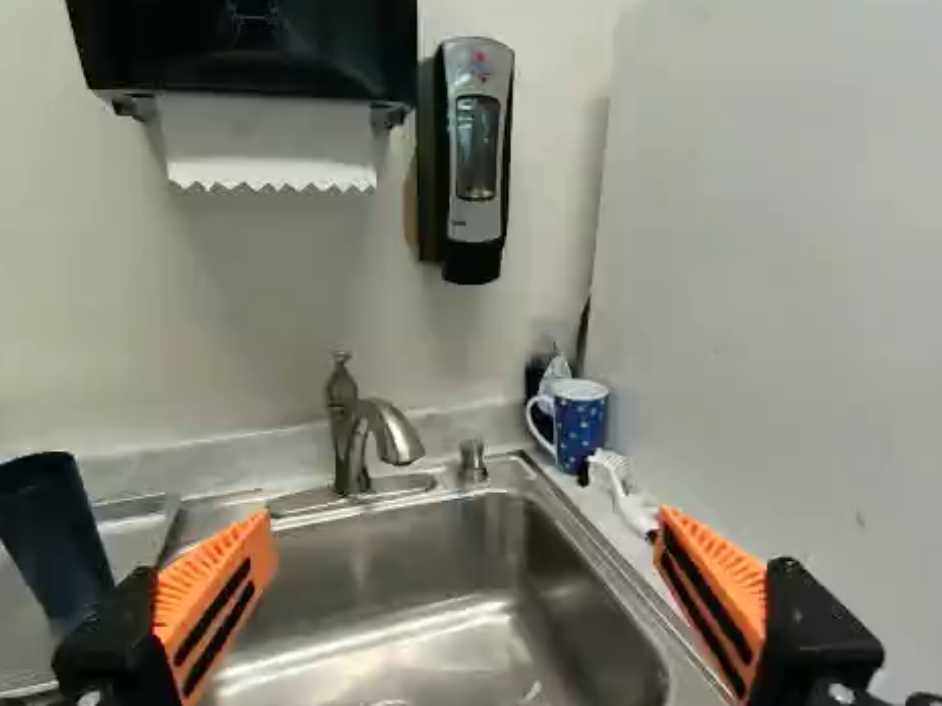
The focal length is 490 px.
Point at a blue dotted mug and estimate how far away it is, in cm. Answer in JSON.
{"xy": [578, 401], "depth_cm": 75.0}
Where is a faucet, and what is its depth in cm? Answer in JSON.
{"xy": [357, 416], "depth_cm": 61.9}
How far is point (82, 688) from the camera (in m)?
0.10
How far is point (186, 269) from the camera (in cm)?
66.7
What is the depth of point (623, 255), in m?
0.71
